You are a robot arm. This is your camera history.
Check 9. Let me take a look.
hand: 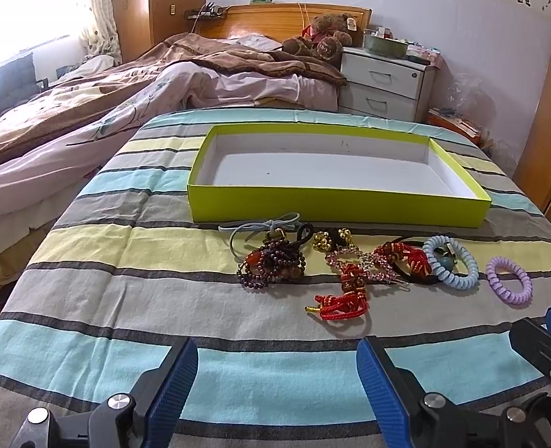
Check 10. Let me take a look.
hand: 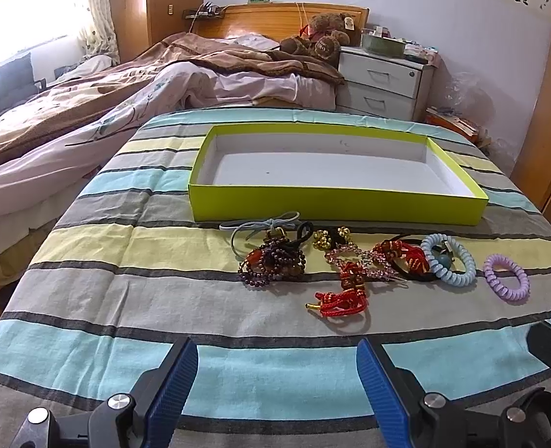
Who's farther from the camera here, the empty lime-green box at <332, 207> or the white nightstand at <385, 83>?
The white nightstand.
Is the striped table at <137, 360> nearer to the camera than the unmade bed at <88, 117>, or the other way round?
The striped table.
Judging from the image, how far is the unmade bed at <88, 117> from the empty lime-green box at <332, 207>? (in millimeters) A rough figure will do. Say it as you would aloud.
Eight hundred twenty-two millimetres.
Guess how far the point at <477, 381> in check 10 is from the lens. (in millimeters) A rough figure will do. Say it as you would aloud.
One hundred thirty-two millimetres.
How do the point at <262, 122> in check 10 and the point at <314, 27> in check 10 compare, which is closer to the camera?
The point at <262, 122> in check 10.
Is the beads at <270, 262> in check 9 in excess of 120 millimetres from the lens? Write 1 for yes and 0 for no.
1
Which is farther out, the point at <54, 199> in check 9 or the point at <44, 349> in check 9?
The point at <54, 199> in check 9.
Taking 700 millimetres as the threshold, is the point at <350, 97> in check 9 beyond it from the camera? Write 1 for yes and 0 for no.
1
